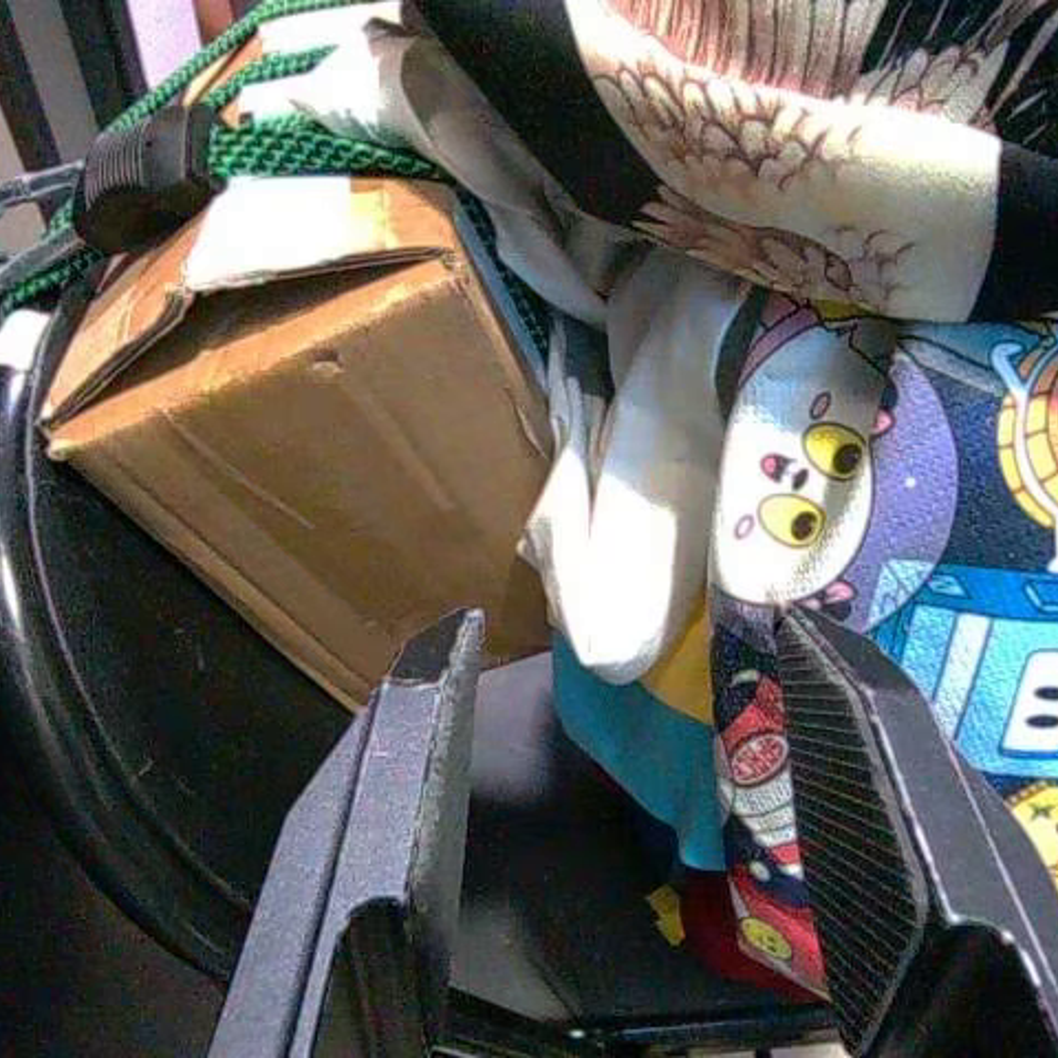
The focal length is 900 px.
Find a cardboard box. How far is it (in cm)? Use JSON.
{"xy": [296, 386], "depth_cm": 19.9}
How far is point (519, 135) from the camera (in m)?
0.185
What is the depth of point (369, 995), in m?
0.070
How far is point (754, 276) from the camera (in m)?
0.176
